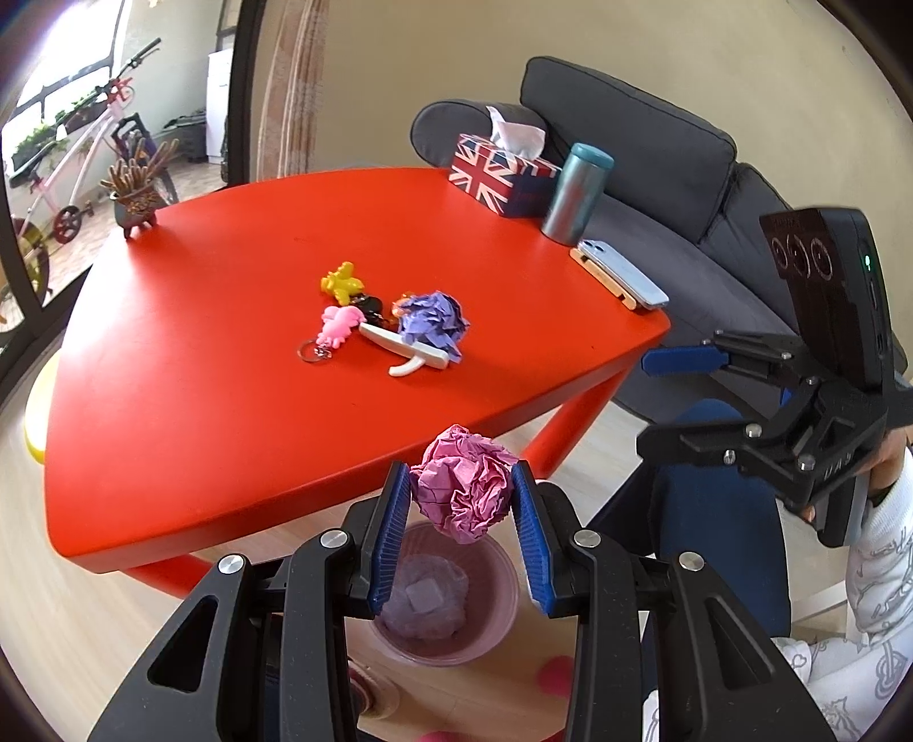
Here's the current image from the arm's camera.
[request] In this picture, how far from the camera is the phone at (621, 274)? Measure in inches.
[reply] roughly 16.6in
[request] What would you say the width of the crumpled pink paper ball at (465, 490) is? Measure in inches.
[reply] roughly 1.4in
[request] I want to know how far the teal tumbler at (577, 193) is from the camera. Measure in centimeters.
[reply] roughly 42.7cm
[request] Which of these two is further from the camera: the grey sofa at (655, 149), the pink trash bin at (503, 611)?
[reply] the grey sofa
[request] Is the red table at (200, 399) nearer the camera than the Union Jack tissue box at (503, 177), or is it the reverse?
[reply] the red table
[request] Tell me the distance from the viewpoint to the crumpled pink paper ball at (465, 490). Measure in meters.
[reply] roughly 0.105m
